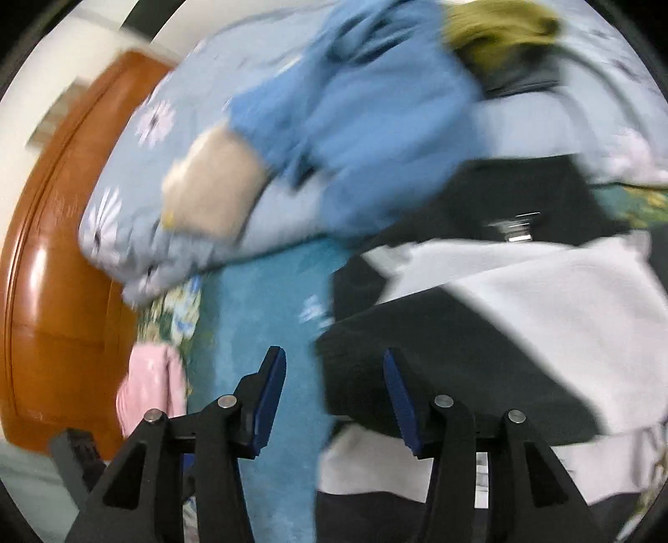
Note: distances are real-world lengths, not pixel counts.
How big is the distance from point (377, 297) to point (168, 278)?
491 millimetres

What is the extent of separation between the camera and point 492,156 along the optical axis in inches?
7.75

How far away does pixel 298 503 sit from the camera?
0.888 feet

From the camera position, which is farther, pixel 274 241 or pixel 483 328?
pixel 274 241

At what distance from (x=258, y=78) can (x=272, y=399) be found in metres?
0.849

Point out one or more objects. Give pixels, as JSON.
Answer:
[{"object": "wooden headboard", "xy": [63, 293]}]

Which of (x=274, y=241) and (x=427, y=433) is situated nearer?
(x=427, y=433)

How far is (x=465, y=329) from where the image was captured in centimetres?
19.3

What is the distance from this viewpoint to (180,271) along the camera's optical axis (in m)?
0.458

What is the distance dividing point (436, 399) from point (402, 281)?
151 millimetres

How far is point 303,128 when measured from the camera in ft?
0.804

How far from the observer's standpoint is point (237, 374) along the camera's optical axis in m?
0.384

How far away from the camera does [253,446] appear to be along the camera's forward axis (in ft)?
0.211

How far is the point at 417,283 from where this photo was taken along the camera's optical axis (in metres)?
0.213

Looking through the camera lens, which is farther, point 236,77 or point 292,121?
point 236,77

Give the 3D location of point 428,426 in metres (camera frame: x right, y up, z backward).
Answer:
(0.030, -0.044, -0.068)

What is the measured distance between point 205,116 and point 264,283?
0.577m

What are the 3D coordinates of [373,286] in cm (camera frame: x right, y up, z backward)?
(3.7, -0.1, -23.3)
